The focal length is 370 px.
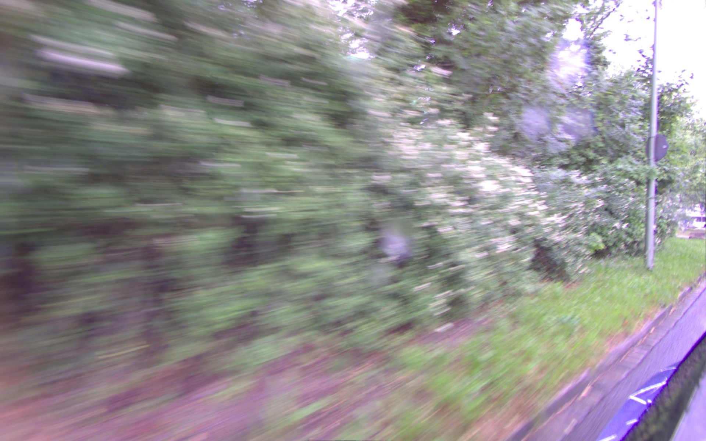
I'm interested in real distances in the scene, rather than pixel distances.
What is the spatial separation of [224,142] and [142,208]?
0.63 meters

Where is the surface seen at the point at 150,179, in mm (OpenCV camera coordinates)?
(-1249, -225, 2305)

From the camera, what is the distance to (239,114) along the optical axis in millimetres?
2507

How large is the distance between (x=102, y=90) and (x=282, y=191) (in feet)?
3.85

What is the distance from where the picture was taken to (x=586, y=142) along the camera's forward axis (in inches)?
342

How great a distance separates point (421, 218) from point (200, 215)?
228 cm

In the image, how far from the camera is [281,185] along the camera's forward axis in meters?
2.38

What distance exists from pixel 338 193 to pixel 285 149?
2.33 ft

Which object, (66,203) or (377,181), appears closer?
(66,203)

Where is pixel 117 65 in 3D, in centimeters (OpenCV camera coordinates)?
(-121, -76, 192)

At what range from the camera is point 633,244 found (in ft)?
34.0

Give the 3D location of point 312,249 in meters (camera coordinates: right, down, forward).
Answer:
(-0.31, 0.27, 3.10)

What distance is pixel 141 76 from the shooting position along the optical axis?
6.93 ft

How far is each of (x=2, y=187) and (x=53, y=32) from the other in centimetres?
75

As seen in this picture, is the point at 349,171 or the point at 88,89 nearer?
the point at 88,89

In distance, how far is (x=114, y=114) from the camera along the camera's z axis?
2096 millimetres

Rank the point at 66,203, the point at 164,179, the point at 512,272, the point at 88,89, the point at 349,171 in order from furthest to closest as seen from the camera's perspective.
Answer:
the point at 512,272 → the point at 349,171 → the point at 164,179 → the point at 66,203 → the point at 88,89

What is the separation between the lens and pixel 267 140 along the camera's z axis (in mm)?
2565

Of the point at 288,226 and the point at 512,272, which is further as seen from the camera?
the point at 512,272

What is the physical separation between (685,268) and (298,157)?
33.8ft

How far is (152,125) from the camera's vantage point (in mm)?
2043

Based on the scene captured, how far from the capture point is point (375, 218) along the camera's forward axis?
3995mm

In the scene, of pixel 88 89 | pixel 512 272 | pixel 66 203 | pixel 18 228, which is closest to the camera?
pixel 18 228
